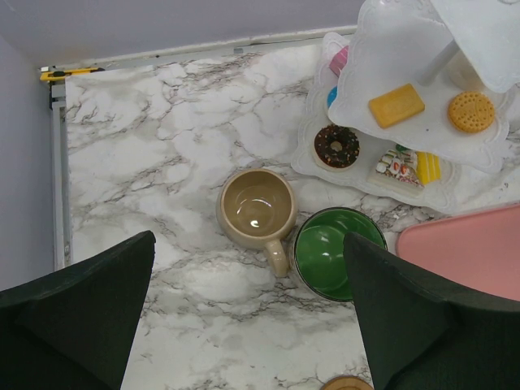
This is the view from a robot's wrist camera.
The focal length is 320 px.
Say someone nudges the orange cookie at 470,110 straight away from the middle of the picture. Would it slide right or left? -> Right
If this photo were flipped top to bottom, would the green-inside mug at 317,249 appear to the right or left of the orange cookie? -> Left
